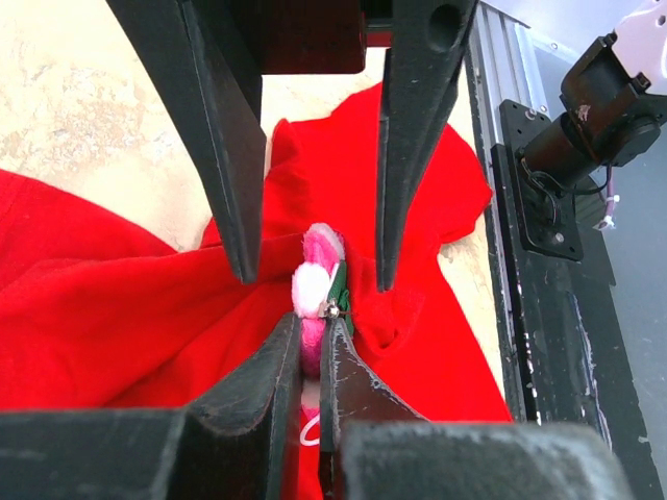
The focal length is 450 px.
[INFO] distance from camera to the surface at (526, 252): 420 mm.
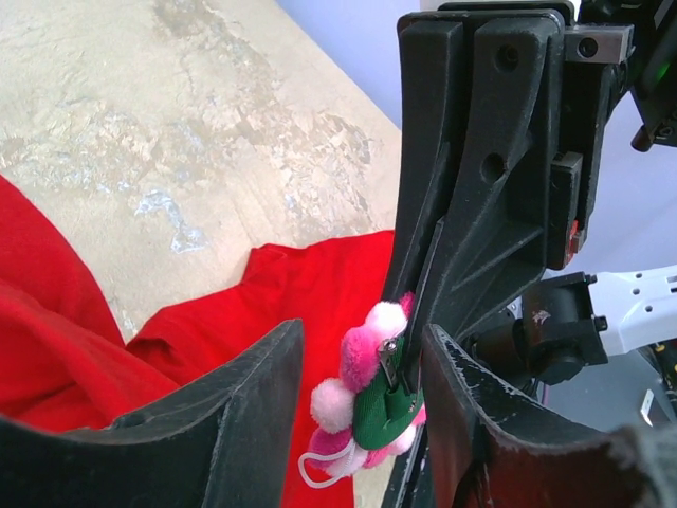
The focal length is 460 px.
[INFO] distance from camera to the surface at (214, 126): 434 mm.
